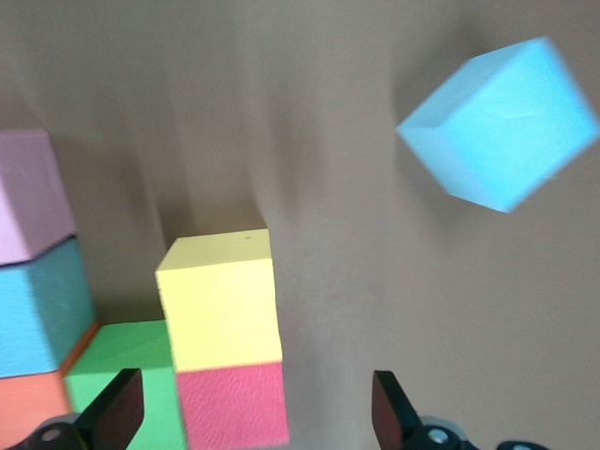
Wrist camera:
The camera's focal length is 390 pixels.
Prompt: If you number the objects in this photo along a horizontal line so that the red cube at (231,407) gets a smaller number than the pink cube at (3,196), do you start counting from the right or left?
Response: right

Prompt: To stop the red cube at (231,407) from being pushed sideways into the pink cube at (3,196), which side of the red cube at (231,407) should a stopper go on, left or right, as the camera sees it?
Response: left

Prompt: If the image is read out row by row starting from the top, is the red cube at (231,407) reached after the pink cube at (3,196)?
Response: yes

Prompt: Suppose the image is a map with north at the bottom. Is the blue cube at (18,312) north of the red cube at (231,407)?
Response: no

